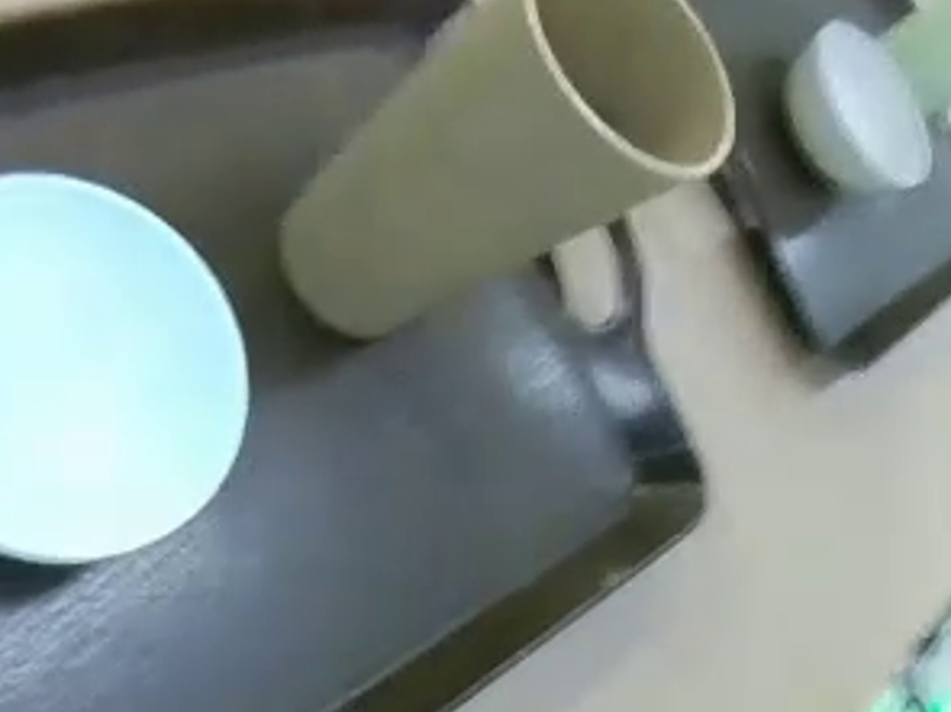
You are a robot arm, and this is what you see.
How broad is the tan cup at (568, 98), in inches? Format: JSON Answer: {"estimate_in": 3.0}
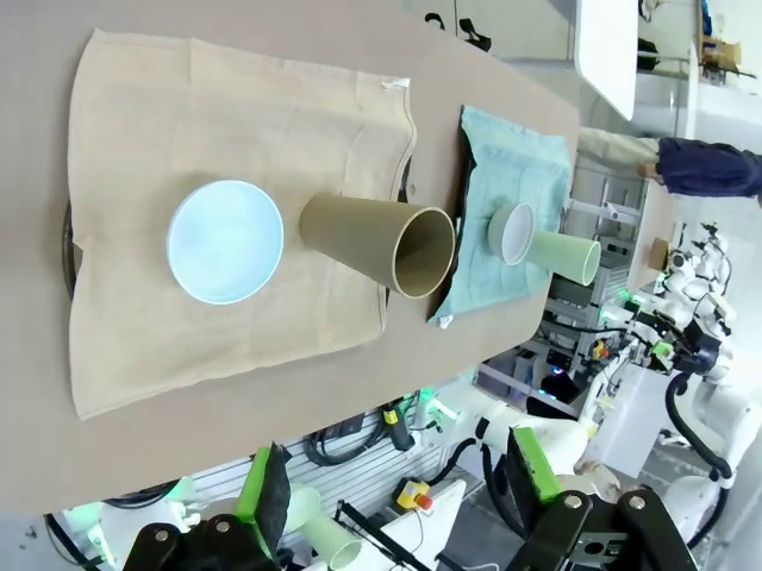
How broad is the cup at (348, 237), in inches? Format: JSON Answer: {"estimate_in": 2.8}
